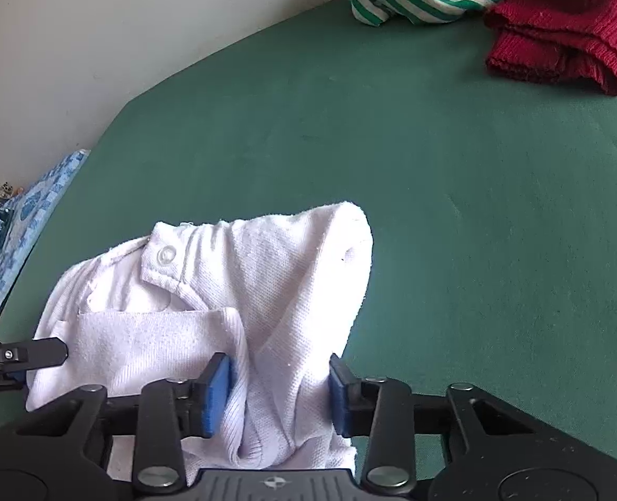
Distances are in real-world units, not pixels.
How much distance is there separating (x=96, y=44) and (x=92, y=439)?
72.5 centimetres

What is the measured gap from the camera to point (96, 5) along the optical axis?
0.49 meters

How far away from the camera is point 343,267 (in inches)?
5.71

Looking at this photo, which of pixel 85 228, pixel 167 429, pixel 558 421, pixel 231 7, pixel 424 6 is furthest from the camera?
pixel 231 7

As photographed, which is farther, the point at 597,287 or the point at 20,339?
the point at 20,339

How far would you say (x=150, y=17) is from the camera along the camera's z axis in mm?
518

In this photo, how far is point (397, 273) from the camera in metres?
0.19

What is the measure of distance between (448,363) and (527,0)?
0.952 feet

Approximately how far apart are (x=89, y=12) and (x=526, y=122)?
0.67m

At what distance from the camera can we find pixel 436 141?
0.737 ft

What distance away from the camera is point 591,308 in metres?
0.13

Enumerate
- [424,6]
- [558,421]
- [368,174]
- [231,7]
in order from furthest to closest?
[231,7]
[424,6]
[368,174]
[558,421]

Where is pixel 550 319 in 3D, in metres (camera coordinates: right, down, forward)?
(0.101, 0.027, 0.137)

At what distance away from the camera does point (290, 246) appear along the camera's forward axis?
153 millimetres

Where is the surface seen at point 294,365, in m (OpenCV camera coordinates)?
(-0.004, 0.036, 0.119)

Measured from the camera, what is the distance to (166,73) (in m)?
0.60

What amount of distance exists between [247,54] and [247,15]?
98mm

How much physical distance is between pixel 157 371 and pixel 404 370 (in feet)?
0.34

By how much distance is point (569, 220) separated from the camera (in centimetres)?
15.6

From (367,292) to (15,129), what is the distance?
0.97 meters

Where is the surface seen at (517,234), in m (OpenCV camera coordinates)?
(0.099, -0.008, 0.166)

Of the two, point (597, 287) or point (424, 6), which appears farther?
point (424, 6)

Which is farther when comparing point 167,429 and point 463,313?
point 463,313
